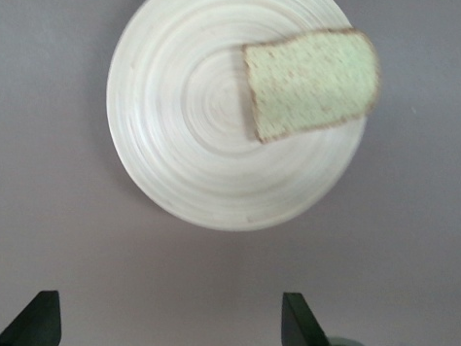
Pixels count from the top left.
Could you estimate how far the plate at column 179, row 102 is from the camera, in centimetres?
44.9 centimetres
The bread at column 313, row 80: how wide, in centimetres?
14.1 centimetres
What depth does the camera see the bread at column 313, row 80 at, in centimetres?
42.9 centimetres
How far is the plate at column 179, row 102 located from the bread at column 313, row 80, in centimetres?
15.7 centimetres
